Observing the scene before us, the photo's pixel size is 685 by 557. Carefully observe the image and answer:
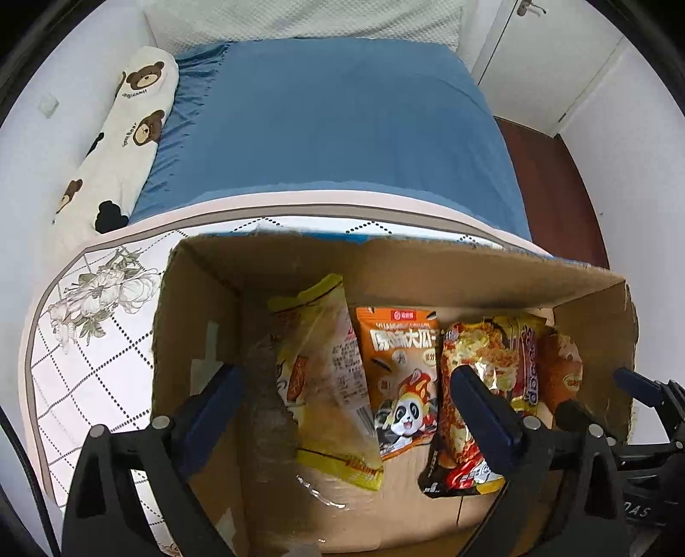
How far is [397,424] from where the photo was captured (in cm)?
16.2

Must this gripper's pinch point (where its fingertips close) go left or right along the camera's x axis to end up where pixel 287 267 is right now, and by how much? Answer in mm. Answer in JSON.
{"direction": "left", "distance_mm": 27}

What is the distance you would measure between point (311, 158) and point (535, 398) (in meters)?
0.791

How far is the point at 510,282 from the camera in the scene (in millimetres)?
145

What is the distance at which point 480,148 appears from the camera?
30.81 inches

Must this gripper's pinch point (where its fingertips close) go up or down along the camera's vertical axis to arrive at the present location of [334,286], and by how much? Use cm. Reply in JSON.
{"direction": "up", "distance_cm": 3.7}

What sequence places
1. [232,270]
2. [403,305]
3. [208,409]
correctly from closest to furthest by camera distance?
[208,409], [232,270], [403,305]

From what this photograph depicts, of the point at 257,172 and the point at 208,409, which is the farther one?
the point at 257,172

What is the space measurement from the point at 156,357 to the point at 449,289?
0.544 ft

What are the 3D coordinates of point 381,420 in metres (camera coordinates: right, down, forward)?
(0.028, 0.087, 0.159)

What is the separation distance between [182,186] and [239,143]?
23.8 centimetres

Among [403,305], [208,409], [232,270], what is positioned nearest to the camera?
[208,409]

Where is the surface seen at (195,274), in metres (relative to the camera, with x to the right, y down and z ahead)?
(-0.072, -0.008, 0.116)

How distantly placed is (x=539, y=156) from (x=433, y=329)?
228.2 cm

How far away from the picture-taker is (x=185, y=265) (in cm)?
10.6

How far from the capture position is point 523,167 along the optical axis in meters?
1.405

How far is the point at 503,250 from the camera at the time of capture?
4.37 inches

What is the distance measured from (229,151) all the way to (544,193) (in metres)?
1.959

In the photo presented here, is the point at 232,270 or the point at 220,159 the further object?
the point at 220,159

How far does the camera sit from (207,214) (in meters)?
0.254

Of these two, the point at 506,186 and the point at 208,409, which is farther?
the point at 506,186

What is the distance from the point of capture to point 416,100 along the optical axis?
0.819m

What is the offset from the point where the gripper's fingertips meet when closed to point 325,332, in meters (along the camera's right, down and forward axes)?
(-0.008, -0.011, 0.016)

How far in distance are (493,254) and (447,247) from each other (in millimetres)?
27

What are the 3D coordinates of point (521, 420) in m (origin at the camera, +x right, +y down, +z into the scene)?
(0.060, 0.043, 0.063)

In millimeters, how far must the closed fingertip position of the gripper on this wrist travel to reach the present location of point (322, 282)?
43

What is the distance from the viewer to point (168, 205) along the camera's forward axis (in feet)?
2.064
